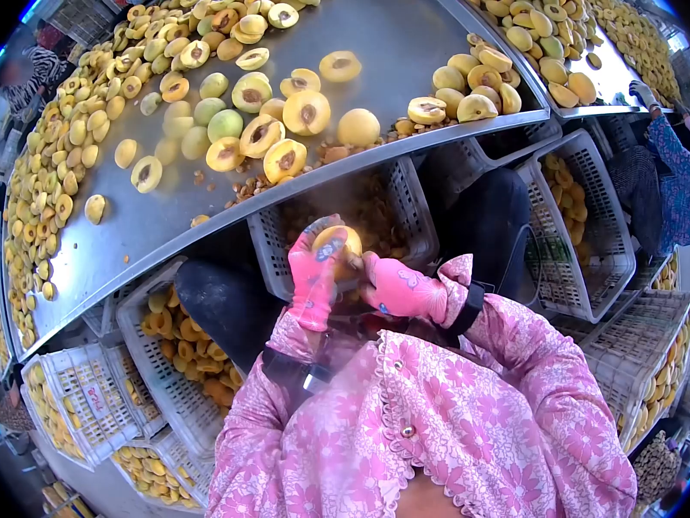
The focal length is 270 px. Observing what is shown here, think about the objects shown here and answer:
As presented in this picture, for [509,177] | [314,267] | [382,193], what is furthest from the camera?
[382,193]

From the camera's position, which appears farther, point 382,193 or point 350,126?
point 382,193

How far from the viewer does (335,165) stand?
1.143ft

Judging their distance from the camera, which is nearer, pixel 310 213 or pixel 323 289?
pixel 323 289

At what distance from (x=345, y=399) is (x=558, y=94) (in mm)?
681

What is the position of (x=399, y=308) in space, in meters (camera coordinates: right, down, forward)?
(0.065, 0.059, 0.309)

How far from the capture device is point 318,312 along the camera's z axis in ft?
1.055

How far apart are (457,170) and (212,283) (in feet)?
2.301

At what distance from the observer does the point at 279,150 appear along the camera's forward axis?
34.8 centimetres

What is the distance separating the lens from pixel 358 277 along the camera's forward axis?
356 millimetres

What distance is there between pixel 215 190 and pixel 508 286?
0.499 metres

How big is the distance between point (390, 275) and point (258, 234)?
327mm

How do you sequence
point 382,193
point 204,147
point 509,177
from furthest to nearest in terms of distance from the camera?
point 382,193, point 204,147, point 509,177

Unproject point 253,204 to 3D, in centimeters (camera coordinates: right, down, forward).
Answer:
(-13.0, -7.7, 35.8)

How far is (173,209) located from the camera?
42.9 centimetres

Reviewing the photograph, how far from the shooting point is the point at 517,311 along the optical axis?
268mm

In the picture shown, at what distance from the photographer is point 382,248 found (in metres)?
0.707

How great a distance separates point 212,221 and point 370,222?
0.448 m

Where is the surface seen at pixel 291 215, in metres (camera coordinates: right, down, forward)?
(-0.161, -0.131, 0.783)

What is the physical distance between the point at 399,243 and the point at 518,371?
0.511 m

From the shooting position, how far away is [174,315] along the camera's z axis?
0.645 meters

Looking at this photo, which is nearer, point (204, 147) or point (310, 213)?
point (204, 147)

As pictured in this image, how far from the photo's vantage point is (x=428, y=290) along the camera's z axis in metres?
0.295
